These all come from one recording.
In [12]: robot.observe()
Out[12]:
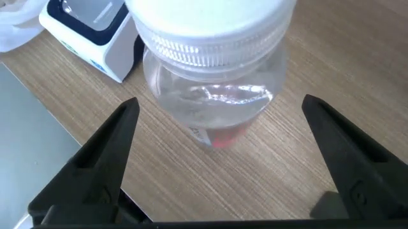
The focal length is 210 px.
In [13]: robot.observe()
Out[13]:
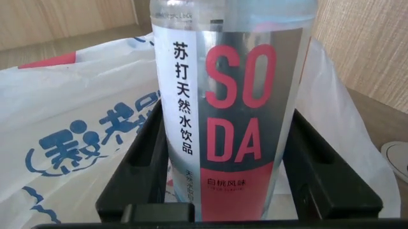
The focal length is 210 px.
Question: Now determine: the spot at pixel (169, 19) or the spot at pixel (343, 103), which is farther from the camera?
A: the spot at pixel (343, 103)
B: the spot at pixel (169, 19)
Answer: A: the spot at pixel (343, 103)

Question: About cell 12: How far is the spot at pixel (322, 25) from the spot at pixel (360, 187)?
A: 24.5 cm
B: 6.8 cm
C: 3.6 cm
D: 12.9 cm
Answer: A: 24.5 cm

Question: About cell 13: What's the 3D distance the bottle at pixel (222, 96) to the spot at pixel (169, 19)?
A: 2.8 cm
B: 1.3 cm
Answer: A: 2.8 cm

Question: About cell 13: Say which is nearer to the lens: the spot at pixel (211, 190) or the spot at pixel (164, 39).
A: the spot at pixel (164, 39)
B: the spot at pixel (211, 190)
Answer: A: the spot at pixel (164, 39)

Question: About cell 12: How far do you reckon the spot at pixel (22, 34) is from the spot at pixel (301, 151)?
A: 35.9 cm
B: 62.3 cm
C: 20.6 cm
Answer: A: 35.9 cm

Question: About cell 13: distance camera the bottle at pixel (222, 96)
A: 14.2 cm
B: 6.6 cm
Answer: B: 6.6 cm

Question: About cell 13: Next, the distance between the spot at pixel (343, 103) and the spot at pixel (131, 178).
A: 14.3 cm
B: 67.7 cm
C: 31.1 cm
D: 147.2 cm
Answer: A: 14.3 cm

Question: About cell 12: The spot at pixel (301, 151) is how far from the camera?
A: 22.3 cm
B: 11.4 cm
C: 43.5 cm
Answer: A: 22.3 cm

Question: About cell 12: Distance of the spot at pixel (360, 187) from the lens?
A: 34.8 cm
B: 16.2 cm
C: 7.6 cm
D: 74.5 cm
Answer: C: 7.6 cm

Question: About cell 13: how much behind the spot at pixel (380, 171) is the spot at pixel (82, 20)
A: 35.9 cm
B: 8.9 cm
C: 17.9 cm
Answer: A: 35.9 cm

